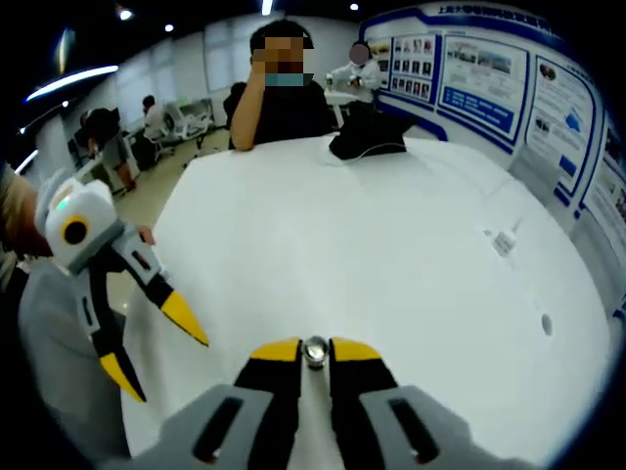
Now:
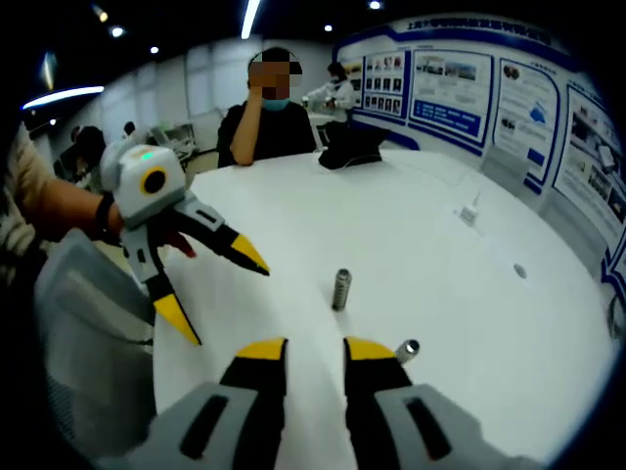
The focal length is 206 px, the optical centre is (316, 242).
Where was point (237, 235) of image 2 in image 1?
[171, 291]
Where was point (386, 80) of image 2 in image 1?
[415, 63]
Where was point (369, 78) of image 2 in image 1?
[397, 60]
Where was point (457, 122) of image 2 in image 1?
[488, 115]
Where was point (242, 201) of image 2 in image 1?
[227, 199]
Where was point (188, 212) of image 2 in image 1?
[125, 254]
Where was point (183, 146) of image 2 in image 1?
[198, 121]
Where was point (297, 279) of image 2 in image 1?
[265, 329]
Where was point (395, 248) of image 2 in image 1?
[405, 290]
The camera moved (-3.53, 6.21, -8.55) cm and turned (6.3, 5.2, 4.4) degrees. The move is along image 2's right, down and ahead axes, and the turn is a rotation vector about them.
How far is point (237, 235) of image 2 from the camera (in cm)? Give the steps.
Match in image 1: (171, 291)
Lens distortion: too large to triangulate
Depth ≈ 19.2 cm
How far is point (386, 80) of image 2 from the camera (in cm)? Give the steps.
Match in image 1: (415, 63)
Lens distortion: too large to triangulate
Depth ≈ 224.9 cm
